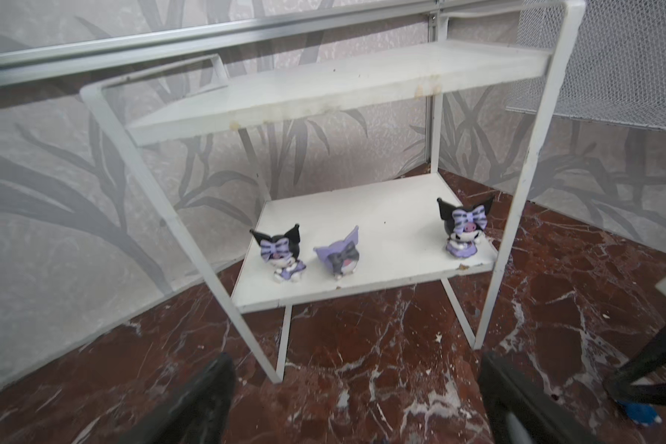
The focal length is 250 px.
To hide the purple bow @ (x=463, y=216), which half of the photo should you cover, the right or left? Right
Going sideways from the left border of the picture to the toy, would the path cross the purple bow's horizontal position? No
